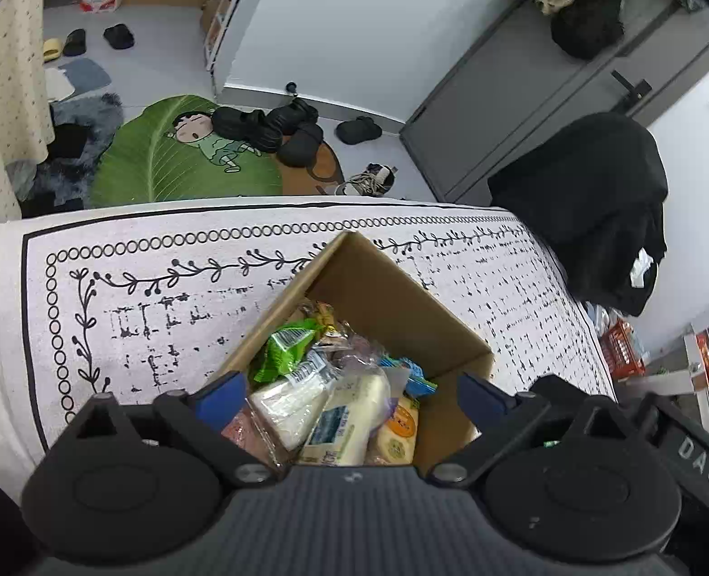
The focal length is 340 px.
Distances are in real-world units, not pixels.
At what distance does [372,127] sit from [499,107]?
1.863ft

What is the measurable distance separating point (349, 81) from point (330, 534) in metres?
1.47

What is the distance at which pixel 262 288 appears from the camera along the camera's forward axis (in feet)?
0.96

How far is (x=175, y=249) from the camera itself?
0.848ft

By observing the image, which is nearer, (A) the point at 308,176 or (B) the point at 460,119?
(A) the point at 308,176

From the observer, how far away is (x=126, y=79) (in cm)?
88.1

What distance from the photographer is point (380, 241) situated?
39.1 cm

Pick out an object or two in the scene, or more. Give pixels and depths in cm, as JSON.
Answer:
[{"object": "cardboard box", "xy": [390, 305], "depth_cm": 26.8}, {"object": "snack packets", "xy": [325, 388], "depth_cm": 23.7}]

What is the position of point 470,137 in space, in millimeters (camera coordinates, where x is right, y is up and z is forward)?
(494, 646, 1283)

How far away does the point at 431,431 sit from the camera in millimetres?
243

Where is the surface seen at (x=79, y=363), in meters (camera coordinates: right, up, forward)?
(-0.198, -0.053, 0.178)

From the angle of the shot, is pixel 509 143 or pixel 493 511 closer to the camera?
pixel 493 511

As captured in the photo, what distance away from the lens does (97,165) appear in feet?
2.23

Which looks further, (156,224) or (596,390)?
(596,390)

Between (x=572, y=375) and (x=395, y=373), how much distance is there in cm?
44.1

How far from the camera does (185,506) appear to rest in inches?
1.78

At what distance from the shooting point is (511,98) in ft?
3.59

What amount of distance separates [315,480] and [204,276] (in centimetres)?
24.5
